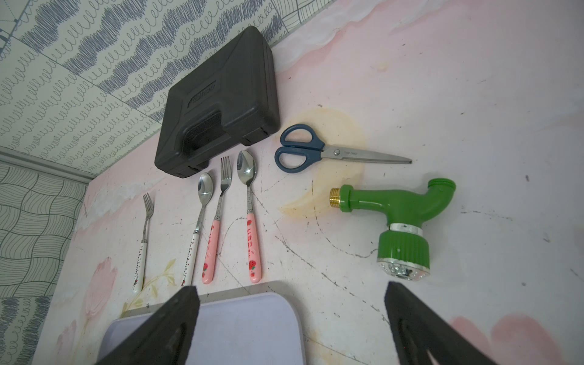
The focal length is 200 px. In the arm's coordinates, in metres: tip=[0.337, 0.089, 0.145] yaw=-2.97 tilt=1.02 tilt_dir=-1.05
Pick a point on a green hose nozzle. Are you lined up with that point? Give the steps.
Green hose nozzle: at (408, 208)
Going straight down, the gripper lands at: (355, 293)
Error right in the image ≈ 0.059 m
Error up in the image ≈ 0.062 m
Image right, in the arm's axes = (cos(yaw), sin(yaw)) = (cos(-2.97), sin(-2.97)) = (-0.985, -0.171)
Image up, in the arm's axes = (-sin(yaw), cos(yaw)) = (0.171, -0.985)
Move = error right · image right + error up · image up = 0.059 · (-0.985, -0.171) + 0.062 · (0.171, -0.985) = (-0.048, -0.071) m
Target = tip + move = (0.337, 0.089) + (-0.048, -0.071) = (0.289, 0.018) m
Length of the move = √((-0.048)² + (-0.071)²) = 0.086 m
Lined up (within 0.02 m)? 0.086 ≥ 0.02, so no
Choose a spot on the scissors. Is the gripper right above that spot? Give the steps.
Scissors: at (313, 150)
Going straight down, the gripper lands at: (355, 293)
Error right in the image ≈ -0.030 m
Error up in the image ≈ 0.155 m
Image right, in the arm's axes = (cos(yaw), sin(yaw)) = (cos(-2.97), sin(-2.97)) = (-0.985, -0.171)
Image up, in the arm's axes = (-sin(yaw), cos(yaw)) = (0.171, -0.985)
Move = error right · image right + error up · image up = -0.030 · (-0.985, -0.171) + 0.155 · (0.171, -0.985) = (0.056, -0.148) m
Target = tip + move = (0.337, 0.089) + (0.056, -0.148) = (0.393, -0.059) m
Length of the move = √(0.056² + (-0.148)²) = 0.158 m
Lined up (within 0.02 m)? 0.158 ≥ 0.02, so no
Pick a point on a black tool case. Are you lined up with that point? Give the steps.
Black tool case: at (222, 112)
Going straight down, the gripper lands at: (355, 293)
Error right in the image ≈ -0.148 m
Error up in the image ≈ 0.220 m
Image right, in the arm's axes = (cos(yaw), sin(yaw)) = (cos(-2.97), sin(-2.97)) = (-0.985, -0.171)
Image up, in the arm's axes = (-sin(yaw), cos(yaw)) = (0.171, -0.985)
Move = error right · image right + error up · image up = -0.148 · (-0.985, -0.171) + 0.220 · (0.171, -0.985) = (0.183, -0.191) m
Target = tip + move = (0.337, 0.089) + (0.183, -0.191) = (0.520, -0.102) m
Length of the move = √(0.183² + (-0.191)²) = 0.265 m
Lined up (within 0.02 m)? 0.265 ≥ 0.02, so no
